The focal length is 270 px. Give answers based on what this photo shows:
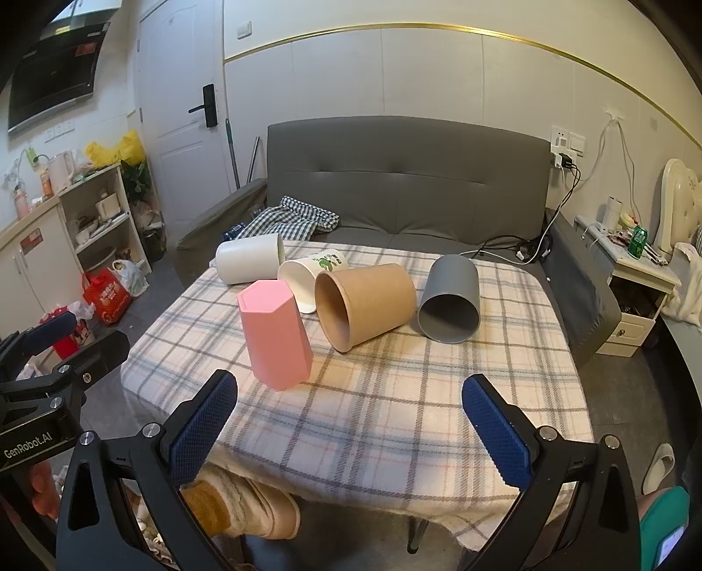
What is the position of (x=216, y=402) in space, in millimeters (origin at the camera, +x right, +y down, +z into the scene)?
(-49, 39, 85)

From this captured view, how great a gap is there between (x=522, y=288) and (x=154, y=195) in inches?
87.92

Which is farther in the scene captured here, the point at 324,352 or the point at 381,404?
the point at 324,352

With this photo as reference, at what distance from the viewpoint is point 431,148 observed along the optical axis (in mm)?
832

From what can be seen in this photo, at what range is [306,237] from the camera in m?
0.897

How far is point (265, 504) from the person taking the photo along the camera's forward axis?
314 mm

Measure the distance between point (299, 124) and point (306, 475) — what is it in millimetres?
1144

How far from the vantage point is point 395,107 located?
0.866 metres

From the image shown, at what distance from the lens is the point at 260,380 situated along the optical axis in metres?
0.262

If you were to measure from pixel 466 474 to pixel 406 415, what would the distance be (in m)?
0.081

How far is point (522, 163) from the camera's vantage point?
28.91 inches

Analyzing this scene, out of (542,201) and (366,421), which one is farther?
(542,201)

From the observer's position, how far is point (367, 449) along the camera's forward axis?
0.666 feet

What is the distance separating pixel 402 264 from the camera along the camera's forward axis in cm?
44.2

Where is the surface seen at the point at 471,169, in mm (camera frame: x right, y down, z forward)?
(427, -445, 818)

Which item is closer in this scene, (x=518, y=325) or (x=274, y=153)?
(x=518, y=325)

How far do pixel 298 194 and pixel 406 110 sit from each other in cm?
57.0
